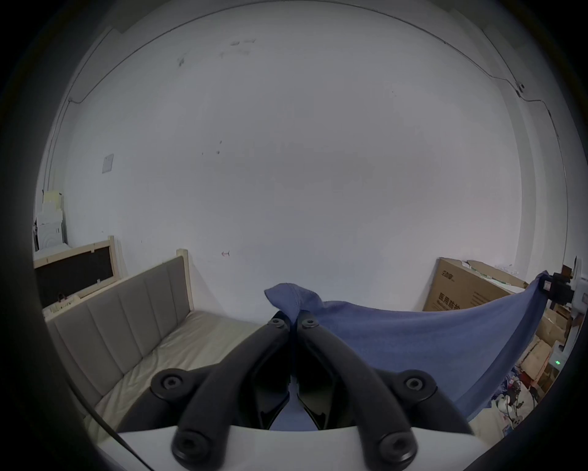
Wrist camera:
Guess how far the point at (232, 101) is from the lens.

The range from the camera to the point at (232, 101) is 76.5 centimeters.

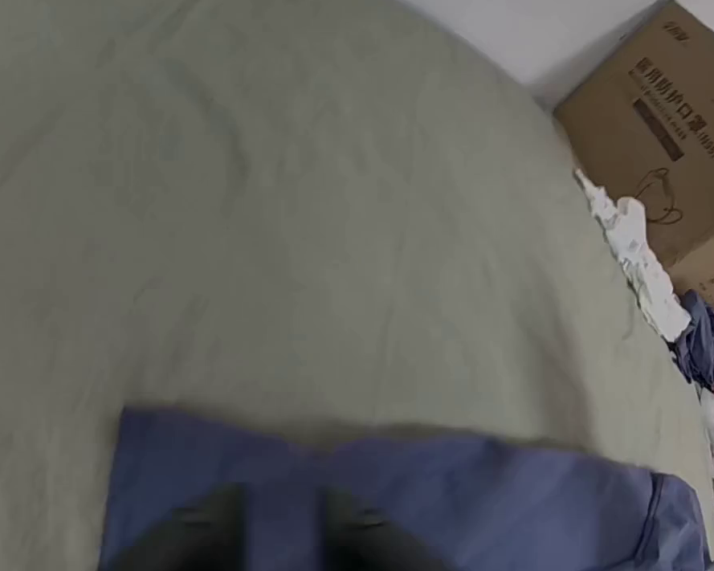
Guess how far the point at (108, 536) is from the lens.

The range from the camera to the point at (108, 536) is 14.6 centimeters.

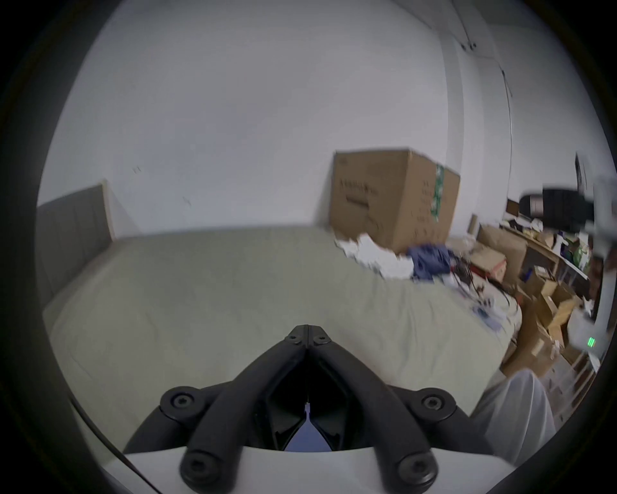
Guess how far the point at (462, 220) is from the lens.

The range from the camera to the point at (462, 220) is 178.6 centimeters.

